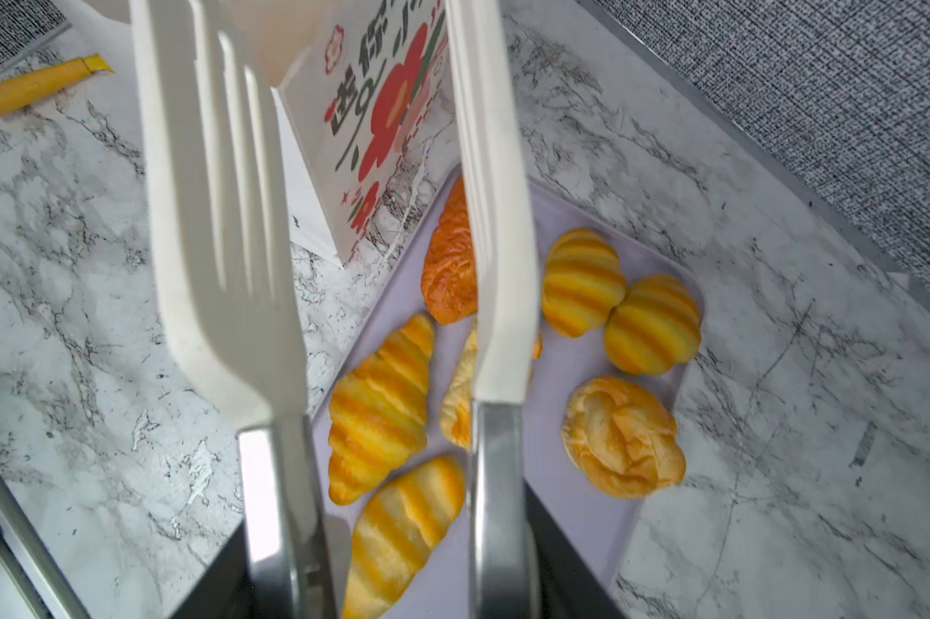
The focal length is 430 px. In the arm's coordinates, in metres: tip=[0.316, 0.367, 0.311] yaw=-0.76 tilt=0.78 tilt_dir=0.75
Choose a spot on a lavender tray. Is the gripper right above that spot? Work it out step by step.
Lavender tray: pixel (429, 617)
Going straight down, the gripper lands at: (380, 427)
Offset right in the image ≈ 0.040 m
Offset up in the image ≈ -0.135 m
Image right, in the arm's axes = (cos(yaw), sin(yaw)) = (cos(-0.76), sin(-0.76)) = (0.725, -0.689)
Image up, in the arm's axes = (-sin(yaw), cos(yaw)) = (0.689, 0.725)
Move = offset right · image right + offset up · image up = 0.040 · (0.725, -0.689) + (-0.135) · (0.689, 0.725) = (-0.064, -0.125) m
Goal = tip + move = (0.316, 0.367) + (-0.064, -0.125) = (0.252, 0.242) m
Distance to move = √((-0.064)² + (-0.125)²) = 0.140 m
Lined up (within 0.02 m)? 0.140 ≥ 0.02, so no
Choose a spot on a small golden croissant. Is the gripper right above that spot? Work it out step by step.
Small golden croissant: pixel (378, 403)
Going straight down, the gripper lands at: (380, 427)
Offset right in the image ≈ -0.002 m
Offset up in the image ≈ 0.016 m
Image right, in the arm's axes = (cos(yaw), sin(yaw)) = (cos(-0.76), sin(-0.76)) = (0.725, -0.689)
Image up, in the arm's axes = (-sin(yaw), cos(yaw)) = (0.689, 0.725)
Move = offset right · image right + offset up · image up = -0.002 · (0.725, -0.689) + 0.016 · (0.689, 0.725) = (0.010, 0.013) m
Goal = tip + move = (0.316, 0.367) + (0.010, 0.013) = (0.326, 0.380) m
Distance to move = √(0.010² + 0.013²) = 0.016 m
Lined up (within 0.02 m)? 0.016 < 0.02, so yes
